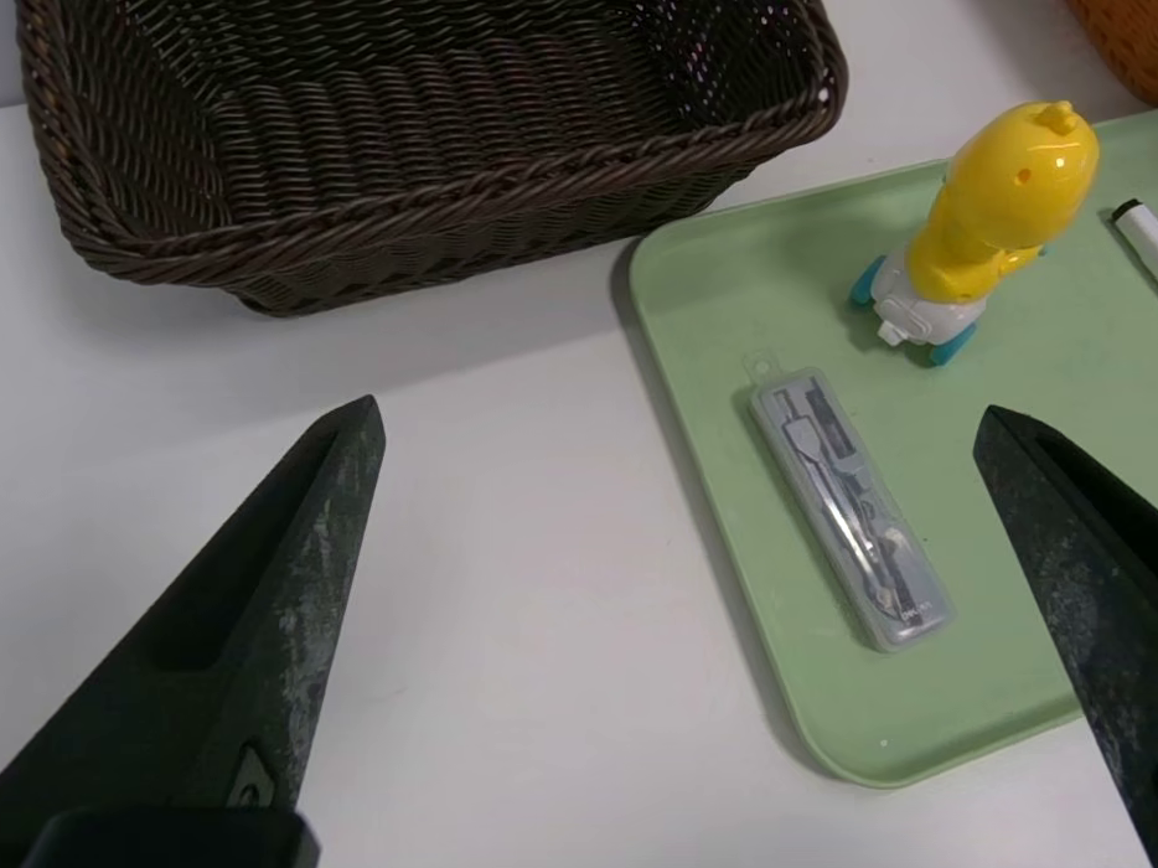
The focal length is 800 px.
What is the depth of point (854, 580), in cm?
33.2
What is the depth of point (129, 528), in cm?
33.3
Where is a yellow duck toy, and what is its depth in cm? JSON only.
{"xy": [1020, 175], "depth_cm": 28.8}
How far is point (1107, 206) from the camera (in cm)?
42.5
